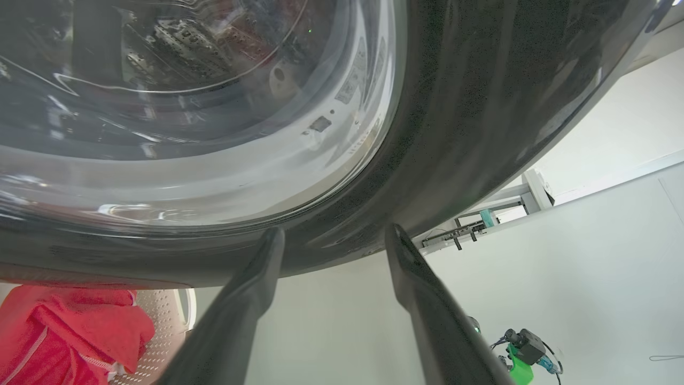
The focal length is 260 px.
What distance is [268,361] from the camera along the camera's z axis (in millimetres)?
572

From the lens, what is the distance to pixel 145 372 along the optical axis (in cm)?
35.5

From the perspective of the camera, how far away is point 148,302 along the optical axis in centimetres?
39.9

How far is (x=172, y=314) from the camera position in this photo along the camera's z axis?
1.280 feet

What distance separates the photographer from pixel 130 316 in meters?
0.34

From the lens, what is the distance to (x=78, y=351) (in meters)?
0.27

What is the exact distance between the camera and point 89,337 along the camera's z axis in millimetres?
274

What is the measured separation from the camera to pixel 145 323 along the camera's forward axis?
37.0cm
